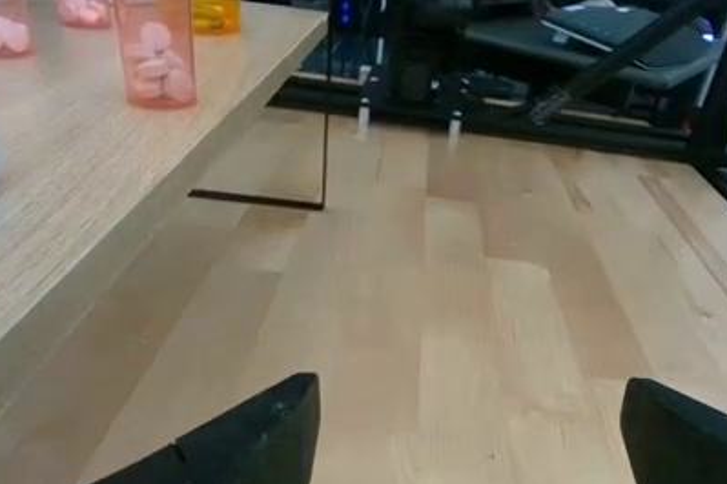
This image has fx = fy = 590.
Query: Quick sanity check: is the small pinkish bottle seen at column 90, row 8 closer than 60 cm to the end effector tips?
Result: yes
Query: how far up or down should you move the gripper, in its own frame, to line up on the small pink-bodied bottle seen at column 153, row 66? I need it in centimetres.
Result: 6.3 cm up
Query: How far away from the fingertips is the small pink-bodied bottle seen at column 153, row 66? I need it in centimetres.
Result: 16.0 cm
